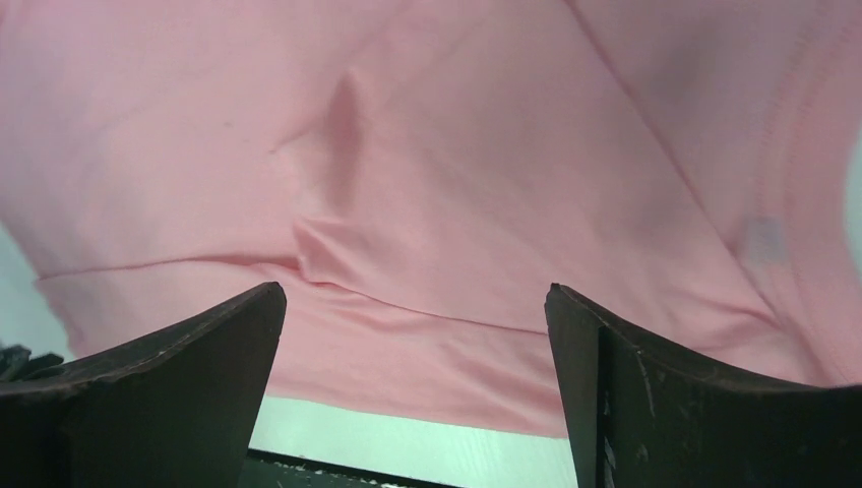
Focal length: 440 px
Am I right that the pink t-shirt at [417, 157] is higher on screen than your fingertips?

yes

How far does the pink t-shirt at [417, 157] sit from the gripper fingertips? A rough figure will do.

7cm

